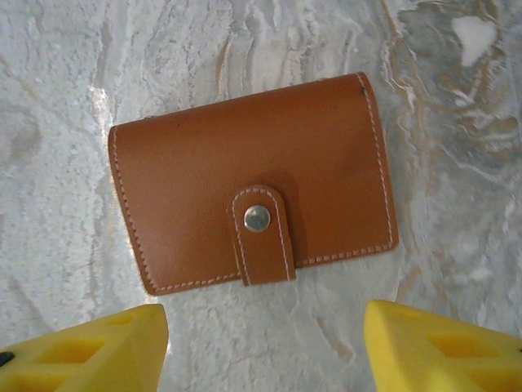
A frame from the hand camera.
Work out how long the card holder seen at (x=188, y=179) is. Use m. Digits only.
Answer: 0.103
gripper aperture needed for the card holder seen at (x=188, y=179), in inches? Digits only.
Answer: 2.9
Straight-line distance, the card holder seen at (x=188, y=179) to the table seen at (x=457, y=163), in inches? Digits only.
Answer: 4.6
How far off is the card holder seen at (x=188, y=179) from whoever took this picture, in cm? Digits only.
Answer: 12.2
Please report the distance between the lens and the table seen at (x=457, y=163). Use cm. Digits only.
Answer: 14.1
